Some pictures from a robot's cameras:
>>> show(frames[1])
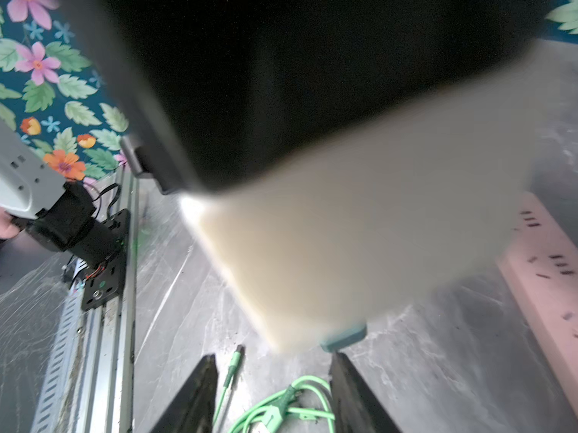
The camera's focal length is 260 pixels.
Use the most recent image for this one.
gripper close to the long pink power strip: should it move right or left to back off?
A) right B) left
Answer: B
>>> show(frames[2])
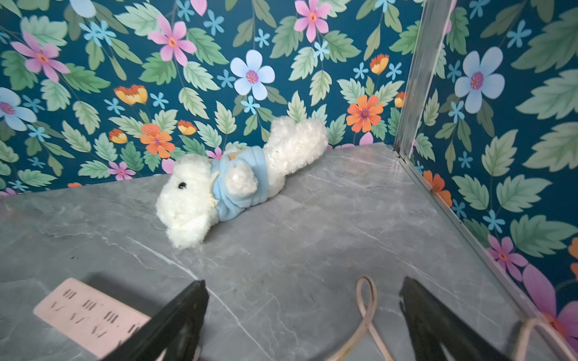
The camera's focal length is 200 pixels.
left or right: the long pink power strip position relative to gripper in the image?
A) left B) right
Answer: A
